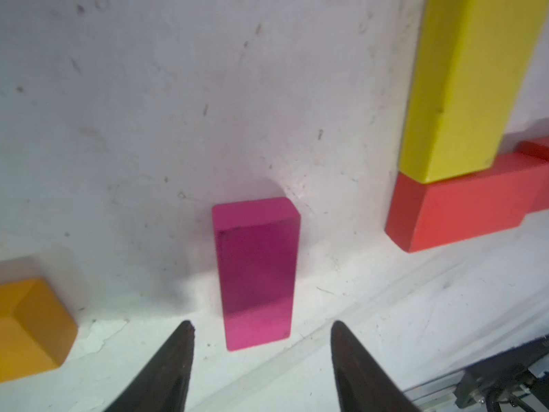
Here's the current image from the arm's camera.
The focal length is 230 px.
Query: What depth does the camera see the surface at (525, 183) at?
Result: 9.8 centimetres
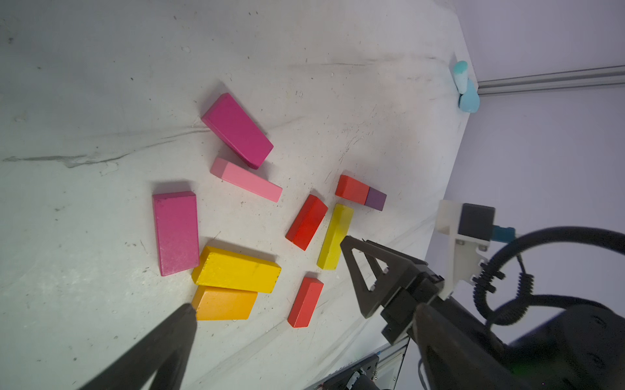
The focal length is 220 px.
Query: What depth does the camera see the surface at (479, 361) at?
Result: 6.4 centimetres
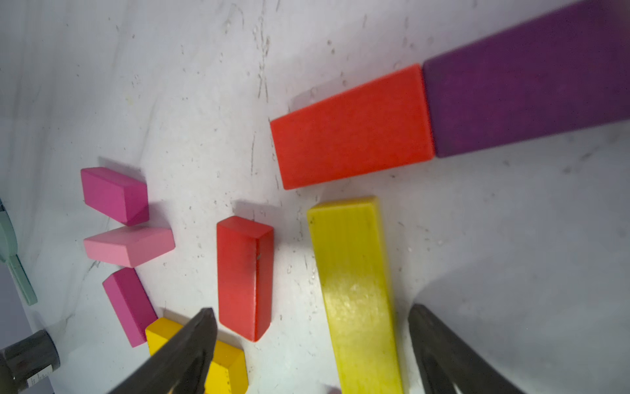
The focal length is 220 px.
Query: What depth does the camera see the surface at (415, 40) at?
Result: 7.9 centimetres
